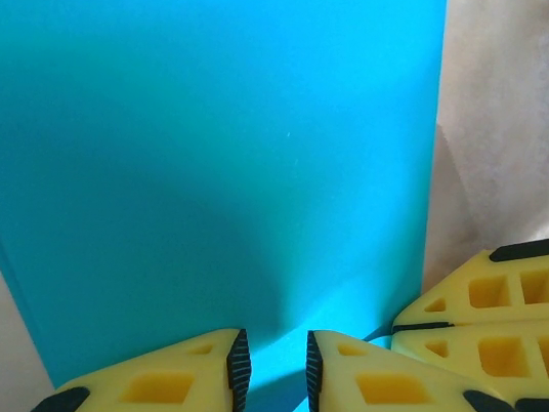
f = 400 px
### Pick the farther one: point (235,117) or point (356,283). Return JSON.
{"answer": "point (356,283)"}

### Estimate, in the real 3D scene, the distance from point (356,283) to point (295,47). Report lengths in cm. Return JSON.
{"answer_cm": 6.3}

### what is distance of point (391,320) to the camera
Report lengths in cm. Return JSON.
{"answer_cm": 12.4}

